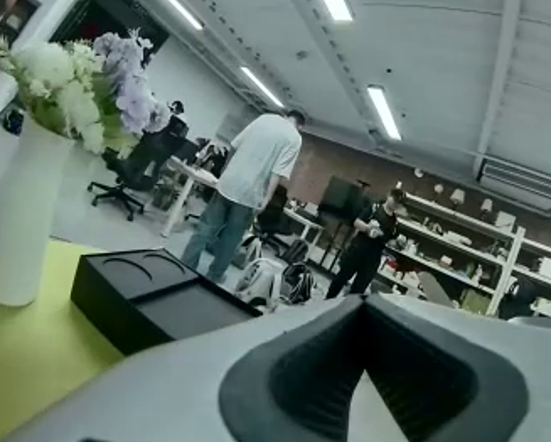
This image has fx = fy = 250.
So how much further back is the spot at (358, 107) than the container seen at (152, 289), then? (in m) 3.37
Depth to the spot at (186, 218), please. (in m) 4.02
Depth ordering question: the spot at (196, 159) in front of the spot at (203, 223) relative to the camera? Reply YES or NO. NO
I need the actual distance from the container seen at (152, 289) to the spot at (492, 100), not the on-screen one. (in m) 2.95
Find the distance between the spot at (491, 291) and the camera. (in m) 2.81
Are the camera and the spot at (327, 112) separated by more than 3 meters? Reply YES or NO. YES
